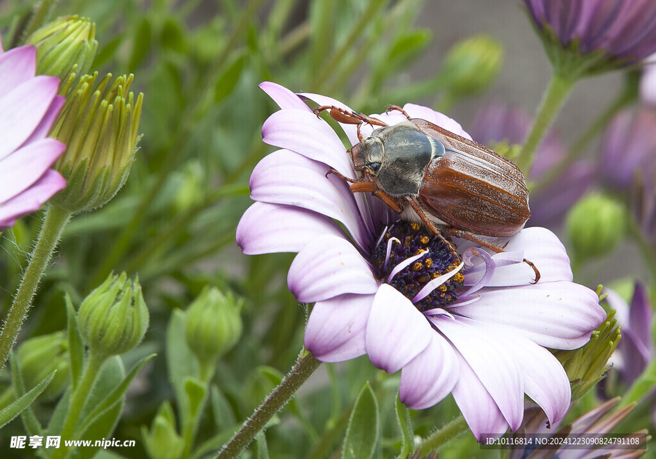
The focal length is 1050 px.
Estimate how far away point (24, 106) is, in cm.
10.8
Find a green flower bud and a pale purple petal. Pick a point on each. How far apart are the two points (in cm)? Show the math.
Green flower bud: at (96, 141), depth ~ 11.5 cm
Pale purple petal: at (541, 312), depth ~ 12.5 cm
Gap across the image ~ 5.5 cm
Depth gap = 12.5 - 11.5 = 1.0 cm
Straight-line distance = sqrt(gap across the image**2 + depth gap**2) = sqrt(5.5**2 + 1.0**2) = 5.6 cm
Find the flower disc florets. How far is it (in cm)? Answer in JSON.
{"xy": [419, 267], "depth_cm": 13.6}
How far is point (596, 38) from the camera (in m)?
0.152
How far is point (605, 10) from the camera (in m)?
0.148
